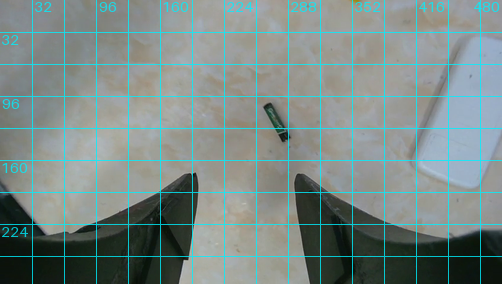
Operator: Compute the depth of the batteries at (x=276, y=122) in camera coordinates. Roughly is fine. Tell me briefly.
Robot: The batteries at (x=276, y=122) are at a depth of 0.26 metres.
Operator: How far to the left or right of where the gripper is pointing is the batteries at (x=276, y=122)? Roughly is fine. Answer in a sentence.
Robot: The left-right offset of the batteries at (x=276, y=122) with respect to the end effector is 0.03 metres to the right.
